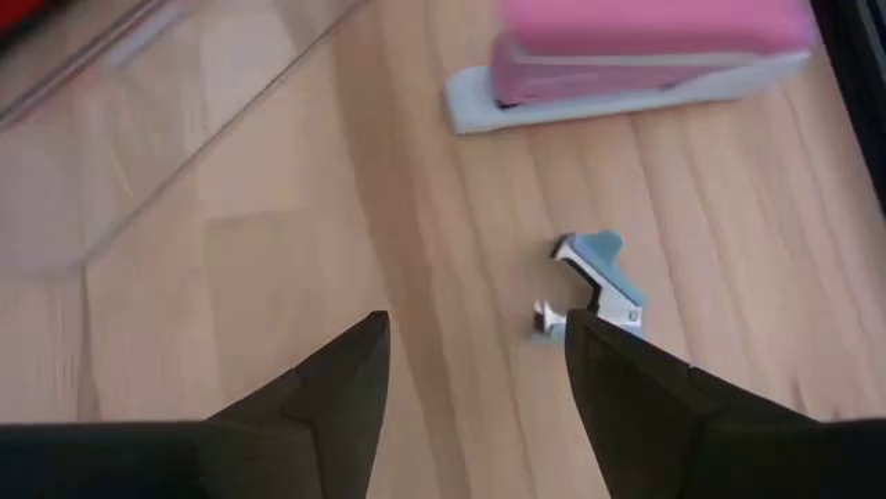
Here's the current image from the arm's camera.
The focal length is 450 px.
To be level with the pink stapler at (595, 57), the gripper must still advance 8 centimetres.
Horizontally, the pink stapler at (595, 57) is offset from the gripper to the right.
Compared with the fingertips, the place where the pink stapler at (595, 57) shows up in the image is higher.
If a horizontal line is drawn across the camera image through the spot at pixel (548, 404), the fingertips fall above it.
